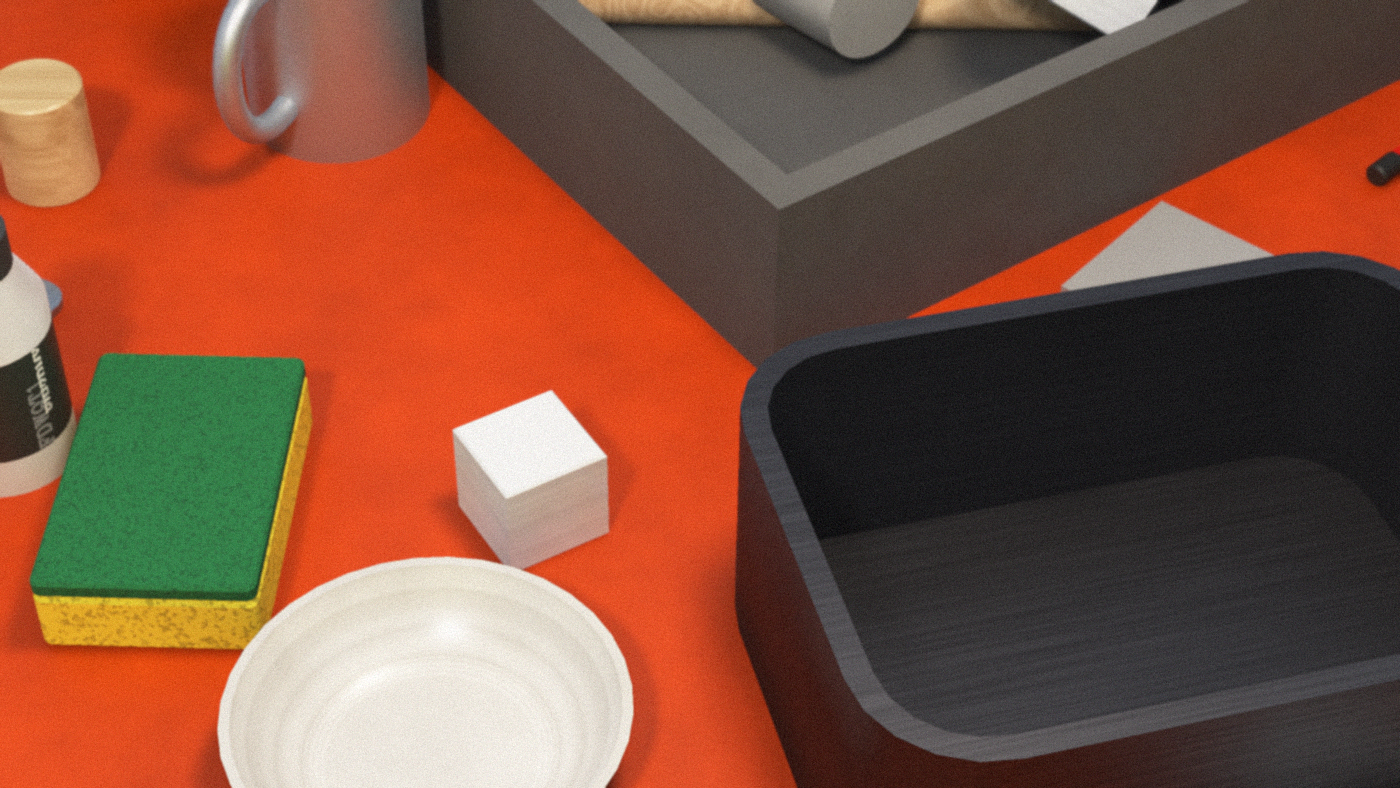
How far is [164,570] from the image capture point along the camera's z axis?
0.71 metres

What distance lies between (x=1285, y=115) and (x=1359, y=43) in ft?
0.13

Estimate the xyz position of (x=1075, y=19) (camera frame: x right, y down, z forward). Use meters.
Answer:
(0.149, -0.149, 0.957)

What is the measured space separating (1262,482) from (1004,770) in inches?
8.77

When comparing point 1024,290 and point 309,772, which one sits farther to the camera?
point 1024,290

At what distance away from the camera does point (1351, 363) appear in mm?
758

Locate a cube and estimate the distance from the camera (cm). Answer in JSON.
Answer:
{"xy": [531, 481], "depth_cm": 73.4}

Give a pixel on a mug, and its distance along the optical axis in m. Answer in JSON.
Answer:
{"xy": [323, 76], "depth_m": 0.881}

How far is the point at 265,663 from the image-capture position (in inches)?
27.47

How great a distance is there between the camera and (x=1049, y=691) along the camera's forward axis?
2.352 feet

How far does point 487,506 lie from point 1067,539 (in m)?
0.18

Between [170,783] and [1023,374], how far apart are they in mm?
281

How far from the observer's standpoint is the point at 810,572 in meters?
0.64

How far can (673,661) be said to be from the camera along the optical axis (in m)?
0.73

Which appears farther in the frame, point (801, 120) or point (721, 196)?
point (801, 120)

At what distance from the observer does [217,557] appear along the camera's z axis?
719 mm

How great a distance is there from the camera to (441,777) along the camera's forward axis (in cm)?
69.0

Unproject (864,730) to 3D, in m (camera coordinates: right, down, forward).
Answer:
(0.042, 0.085, 0.612)

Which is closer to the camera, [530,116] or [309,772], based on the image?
[309,772]
